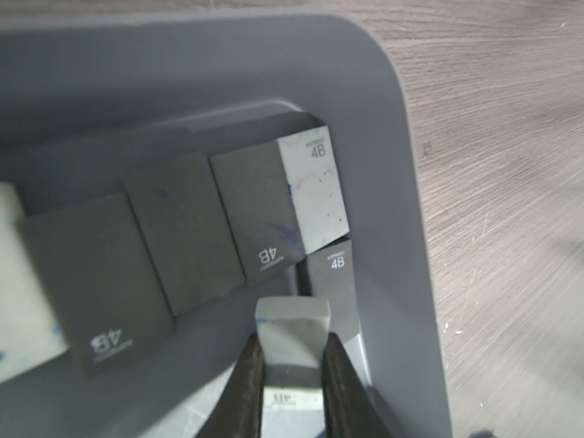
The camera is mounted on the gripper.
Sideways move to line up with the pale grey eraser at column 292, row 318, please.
0.1 cm right
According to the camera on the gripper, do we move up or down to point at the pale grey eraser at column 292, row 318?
Up
